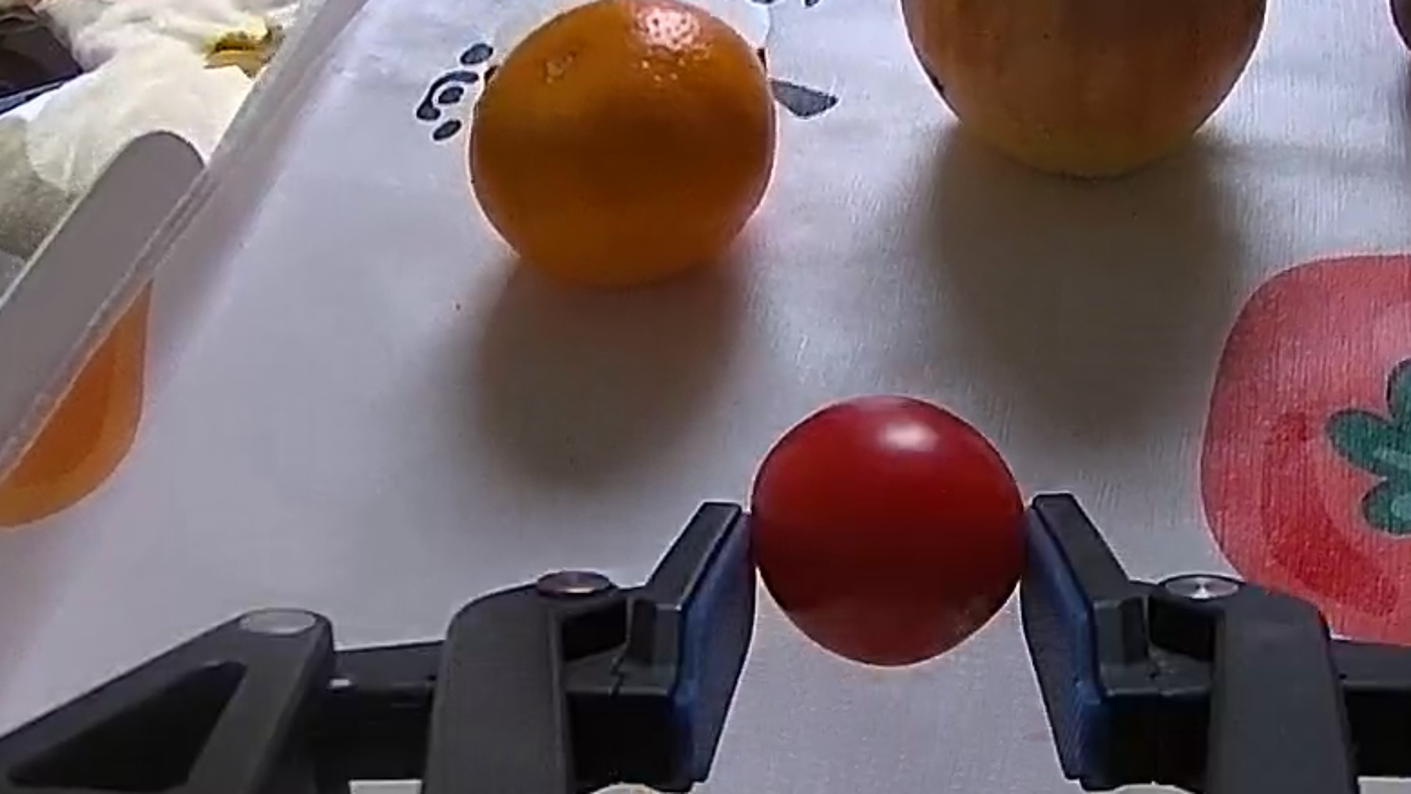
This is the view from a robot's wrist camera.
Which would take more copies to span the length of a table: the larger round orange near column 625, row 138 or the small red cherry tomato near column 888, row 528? the small red cherry tomato
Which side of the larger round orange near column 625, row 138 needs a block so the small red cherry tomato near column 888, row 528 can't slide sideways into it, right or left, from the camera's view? right
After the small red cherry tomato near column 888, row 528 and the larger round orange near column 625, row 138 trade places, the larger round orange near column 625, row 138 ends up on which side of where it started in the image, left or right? right
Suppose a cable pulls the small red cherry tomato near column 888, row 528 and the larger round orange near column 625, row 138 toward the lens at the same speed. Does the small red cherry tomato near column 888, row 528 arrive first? yes
